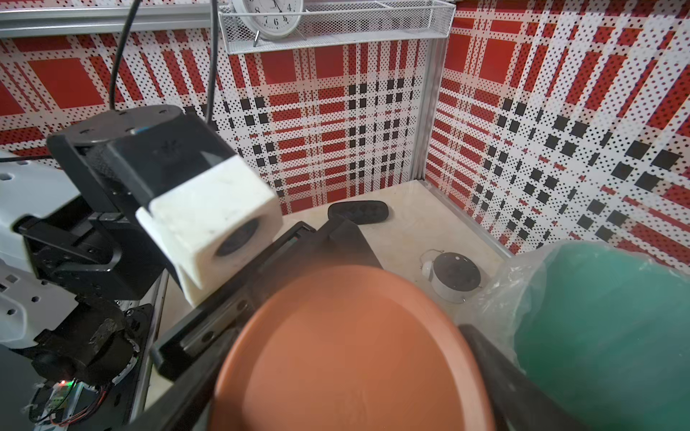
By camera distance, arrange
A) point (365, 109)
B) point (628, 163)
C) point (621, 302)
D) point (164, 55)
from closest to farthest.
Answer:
point (621, 302)
point (628, 163)
point (164, 55)
point (365, 109)

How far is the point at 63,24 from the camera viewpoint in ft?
1.204

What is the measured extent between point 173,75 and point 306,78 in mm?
262

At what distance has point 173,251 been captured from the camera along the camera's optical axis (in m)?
0.074

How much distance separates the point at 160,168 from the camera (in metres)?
0.075

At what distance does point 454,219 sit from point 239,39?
2.013ft

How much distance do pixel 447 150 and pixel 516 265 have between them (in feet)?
1.761

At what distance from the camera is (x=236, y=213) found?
76 millimetres

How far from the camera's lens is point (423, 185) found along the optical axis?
2.608 ft

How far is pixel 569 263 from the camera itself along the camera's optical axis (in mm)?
244

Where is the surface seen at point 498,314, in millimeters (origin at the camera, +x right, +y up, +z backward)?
(126, -80, -201)

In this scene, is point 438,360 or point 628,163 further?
point 628,163

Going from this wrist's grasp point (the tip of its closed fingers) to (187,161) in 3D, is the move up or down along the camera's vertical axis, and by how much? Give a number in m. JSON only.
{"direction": "up", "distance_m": 0.066}

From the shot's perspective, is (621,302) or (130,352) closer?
(621,302)

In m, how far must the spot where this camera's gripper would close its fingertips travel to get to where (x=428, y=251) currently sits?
0.517

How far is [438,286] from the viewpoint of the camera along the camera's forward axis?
1.573 feet

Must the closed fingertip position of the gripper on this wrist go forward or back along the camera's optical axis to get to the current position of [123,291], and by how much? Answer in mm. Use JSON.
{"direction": "forward", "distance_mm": 84}

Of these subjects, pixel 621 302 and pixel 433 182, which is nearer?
pixel 621 302

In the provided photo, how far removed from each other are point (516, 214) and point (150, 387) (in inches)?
30.34

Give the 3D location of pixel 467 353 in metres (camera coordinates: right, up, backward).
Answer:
(0.039, -0.043, -0.078)

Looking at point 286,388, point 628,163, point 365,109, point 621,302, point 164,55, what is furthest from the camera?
point 365,109

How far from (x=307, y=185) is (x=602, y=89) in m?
0.629

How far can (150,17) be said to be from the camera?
0.396 meters

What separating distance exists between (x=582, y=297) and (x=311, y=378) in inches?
12.48

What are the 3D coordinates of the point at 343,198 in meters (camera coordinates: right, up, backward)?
(-0.014, 0.043, -0.800)

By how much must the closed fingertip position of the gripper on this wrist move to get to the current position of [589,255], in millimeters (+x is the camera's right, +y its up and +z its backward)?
(236, 11, -140)

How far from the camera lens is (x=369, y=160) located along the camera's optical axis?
2.484 feet
